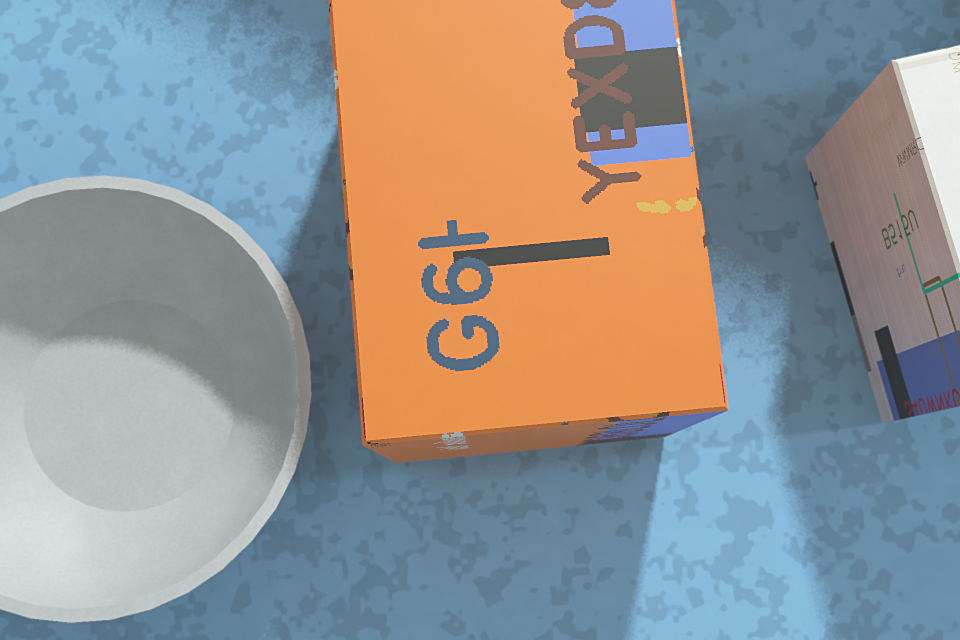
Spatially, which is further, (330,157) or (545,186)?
(330,157)

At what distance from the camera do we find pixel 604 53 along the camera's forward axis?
22.6 cm

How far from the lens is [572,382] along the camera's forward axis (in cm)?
21.5

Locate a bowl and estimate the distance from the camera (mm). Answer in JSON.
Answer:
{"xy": [137, 396], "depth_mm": 292}

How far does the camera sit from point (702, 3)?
0.313 metres

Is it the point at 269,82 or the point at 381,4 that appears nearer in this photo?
the point at 381,4

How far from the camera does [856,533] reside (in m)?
0.288

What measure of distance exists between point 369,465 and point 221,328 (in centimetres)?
5.3

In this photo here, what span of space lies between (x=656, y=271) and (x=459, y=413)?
4.7 centimetres

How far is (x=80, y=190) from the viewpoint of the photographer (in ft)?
0.885

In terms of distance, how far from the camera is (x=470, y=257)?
8.64 inches

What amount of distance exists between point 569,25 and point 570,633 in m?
0.151

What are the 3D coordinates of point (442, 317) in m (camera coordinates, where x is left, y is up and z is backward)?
(0.007, 0.000, -0.218)

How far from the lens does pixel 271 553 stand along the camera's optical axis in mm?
289

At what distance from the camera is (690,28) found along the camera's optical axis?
31.2 centimetres

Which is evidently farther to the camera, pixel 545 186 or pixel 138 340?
pixel 138 340

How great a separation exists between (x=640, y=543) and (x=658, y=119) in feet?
0.384

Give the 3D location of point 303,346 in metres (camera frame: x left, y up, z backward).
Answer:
(0.041, -0.006, -0.262)
